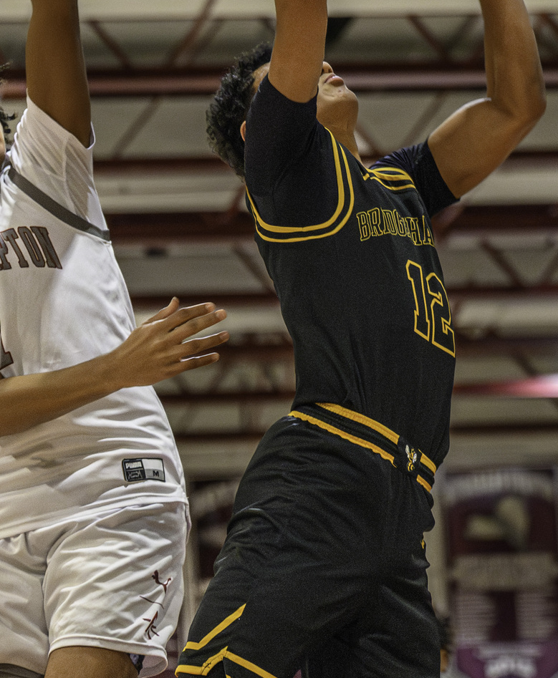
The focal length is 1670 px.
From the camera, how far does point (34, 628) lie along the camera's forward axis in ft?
12.6

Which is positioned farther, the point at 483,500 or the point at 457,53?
the point at 483,500

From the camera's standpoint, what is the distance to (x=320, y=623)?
11.8ft

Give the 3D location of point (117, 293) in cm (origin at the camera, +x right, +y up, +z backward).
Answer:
(-40, 11, -416)

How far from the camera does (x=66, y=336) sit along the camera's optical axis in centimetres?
398

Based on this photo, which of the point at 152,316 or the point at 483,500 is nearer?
the point at 152,316

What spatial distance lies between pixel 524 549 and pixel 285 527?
17.6 meters

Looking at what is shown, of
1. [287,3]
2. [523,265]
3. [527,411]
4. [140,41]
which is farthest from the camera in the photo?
[527,411]

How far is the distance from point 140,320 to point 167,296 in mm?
407

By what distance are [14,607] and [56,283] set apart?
771 millimetres

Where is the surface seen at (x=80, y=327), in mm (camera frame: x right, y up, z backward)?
(-477, 27, -4003)

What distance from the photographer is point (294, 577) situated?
11.8 ft

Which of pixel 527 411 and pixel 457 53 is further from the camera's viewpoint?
pixel 527 411

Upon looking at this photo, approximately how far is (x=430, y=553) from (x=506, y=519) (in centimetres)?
111

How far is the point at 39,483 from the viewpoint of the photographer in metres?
3.93

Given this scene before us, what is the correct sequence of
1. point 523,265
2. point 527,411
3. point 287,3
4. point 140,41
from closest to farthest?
point 287,3, point 140,41, point 523,265, point 527,411

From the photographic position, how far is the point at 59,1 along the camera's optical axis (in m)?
4.12

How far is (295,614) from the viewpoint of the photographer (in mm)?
3562

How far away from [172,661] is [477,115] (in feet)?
50.1

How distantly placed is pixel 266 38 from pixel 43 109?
8.82 metres

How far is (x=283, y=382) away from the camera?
21170mm

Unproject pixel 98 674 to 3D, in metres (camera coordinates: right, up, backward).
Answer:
(-0.40, -0.75, -3.75)

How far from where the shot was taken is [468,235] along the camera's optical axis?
14.9 m
